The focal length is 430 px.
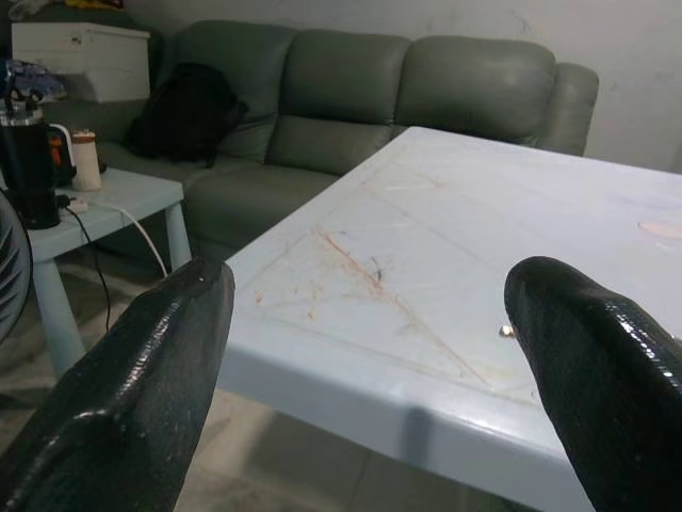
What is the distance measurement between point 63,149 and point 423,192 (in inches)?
31.74

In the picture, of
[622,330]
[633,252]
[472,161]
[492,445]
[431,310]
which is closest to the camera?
[622,330]

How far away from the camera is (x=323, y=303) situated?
0.291 metres

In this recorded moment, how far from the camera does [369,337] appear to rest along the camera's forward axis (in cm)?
26.2

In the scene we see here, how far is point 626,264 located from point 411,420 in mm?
308

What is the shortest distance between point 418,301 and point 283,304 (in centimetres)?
9.5

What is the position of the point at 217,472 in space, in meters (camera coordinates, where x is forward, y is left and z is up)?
(0.940, 0.261, -0.486)

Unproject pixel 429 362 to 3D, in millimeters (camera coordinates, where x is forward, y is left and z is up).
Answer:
(247, -53, -65)

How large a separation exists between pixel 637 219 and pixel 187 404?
60.3 centimetres

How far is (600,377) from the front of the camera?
0.069 m

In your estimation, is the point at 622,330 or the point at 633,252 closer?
the point at 622,330

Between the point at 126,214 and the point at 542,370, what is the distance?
3.785ft

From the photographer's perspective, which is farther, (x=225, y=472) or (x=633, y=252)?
(x=225, y=472)

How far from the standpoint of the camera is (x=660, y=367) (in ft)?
0.199

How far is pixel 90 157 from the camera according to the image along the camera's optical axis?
1.160 metres

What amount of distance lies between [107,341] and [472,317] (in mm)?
263

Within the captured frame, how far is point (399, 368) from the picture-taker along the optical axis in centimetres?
24.0

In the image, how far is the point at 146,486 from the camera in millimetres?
62

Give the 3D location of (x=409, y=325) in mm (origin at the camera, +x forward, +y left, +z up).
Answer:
(278, -46, -49)

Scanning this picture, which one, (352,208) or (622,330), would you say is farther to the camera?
(352,208)

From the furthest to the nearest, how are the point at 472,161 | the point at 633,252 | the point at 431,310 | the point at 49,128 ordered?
1. the point at 49,128
2. the point at 472,161
3. the point at 633,252
4. the point at 431,310

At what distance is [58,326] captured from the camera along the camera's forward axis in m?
0.985

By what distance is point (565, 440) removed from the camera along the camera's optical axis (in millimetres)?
80
